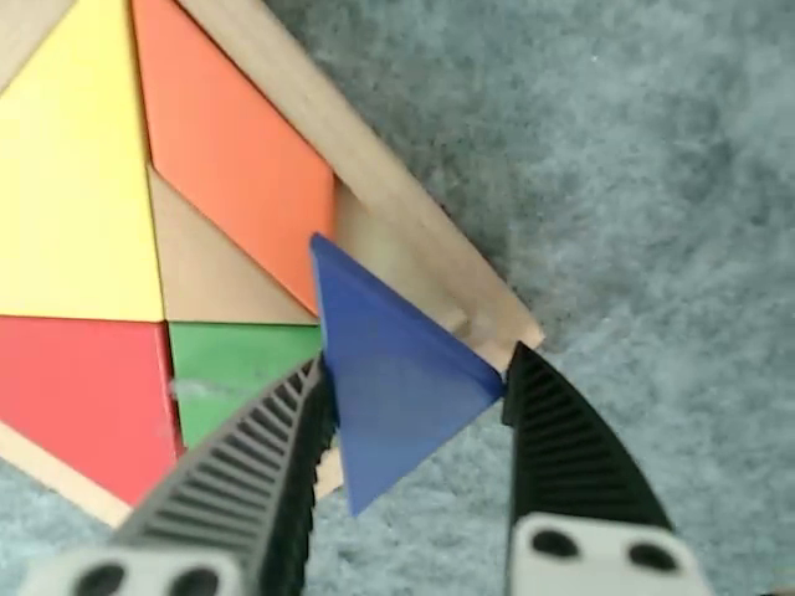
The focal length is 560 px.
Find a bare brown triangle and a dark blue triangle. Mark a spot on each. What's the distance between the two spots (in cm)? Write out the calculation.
Bare brown triangle: pixel (211, 282), depth: about 11.1 cm
Dark blue triangle: pixel (413, 385), depth: about 11.1 cm
Offset across the image: about 4.5 cm
Depth offset = 11.1 - 11.1 = 0.0 cm
Straight-line distance = sqrt(offset across the image^2 + depth offset^2) = sqrt(4.5^2 + 0.0^2) = 4.5 cm
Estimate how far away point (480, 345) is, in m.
0.12
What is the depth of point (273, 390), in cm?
10.5
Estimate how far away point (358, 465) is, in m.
0.12
